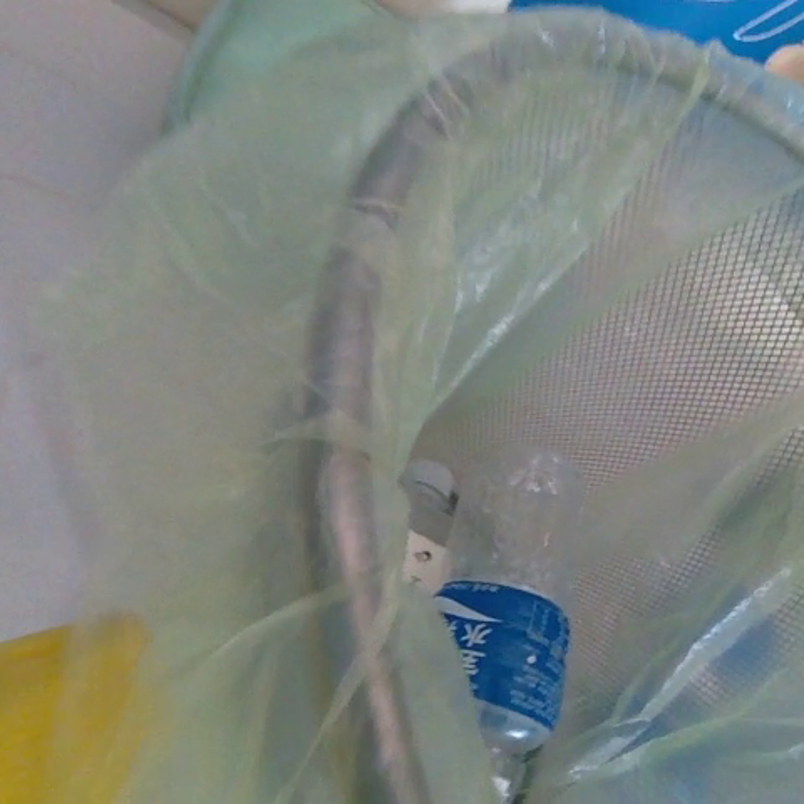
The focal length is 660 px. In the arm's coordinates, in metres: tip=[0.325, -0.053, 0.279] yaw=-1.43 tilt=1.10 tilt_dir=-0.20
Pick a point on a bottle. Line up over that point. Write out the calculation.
Bottle: at (499, 602)
Where the gripper would land: (152, 751)
Gap right in the image ≈ 0.111 m
Gap up in the image ≈ 0.056 m
Image right, in the arm's axes = (cos(yaw), sin(yaw)) = (cos(-1.43), sin(-1.43)) = (0.140, -0.990)
Image up, in the arm's axes = (-sin(yaw), cos(yaw)) = (0.990, 0.140)
Move = gap right · image right + gap up · image up = 0.111 · (0.140, -0.990) + 0.056 · (0.990, 0.140) = (0.071, -0.102) m
Target = tip + move = (0.325, -0.053) + (0.071, -0.102) = (0.396, -0.155) m
Distance to move = √(0.071² + (-0.102)²) = 0.124 m
Already lined up (within 0.02 m)? 0.124 ≥ 0.02, so no
